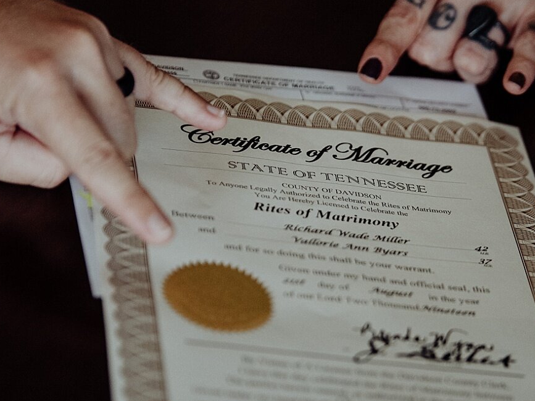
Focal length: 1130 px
Looking at this photo, what's the depth of the gold embossed seal?
47.4 centimetres
Not the pixel distance, the real one: how far is the gold embossed seal at (218, 297) from the spot at (207, 133)?
10.4 centimetres
What's the as-the-crow-flies distance from the spot at (120, 15) to the spot at (197, 130)?
11.2 centimetres
The spot at (197, 130) — depth?
54.9 centimetres
